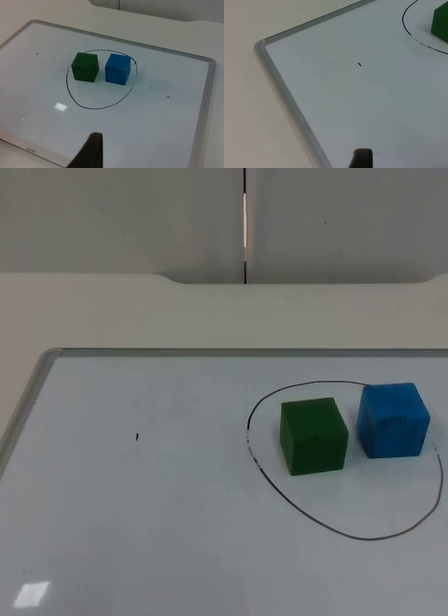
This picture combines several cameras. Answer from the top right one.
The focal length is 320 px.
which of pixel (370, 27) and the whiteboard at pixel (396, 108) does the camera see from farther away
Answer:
pixel (370, 27)
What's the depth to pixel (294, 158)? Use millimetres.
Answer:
428 mm
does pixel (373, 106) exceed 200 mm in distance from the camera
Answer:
yes
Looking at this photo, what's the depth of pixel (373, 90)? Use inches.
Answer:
19.2 in
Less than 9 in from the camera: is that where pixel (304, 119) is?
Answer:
no
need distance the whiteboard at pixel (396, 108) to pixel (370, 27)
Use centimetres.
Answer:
18.8 cm
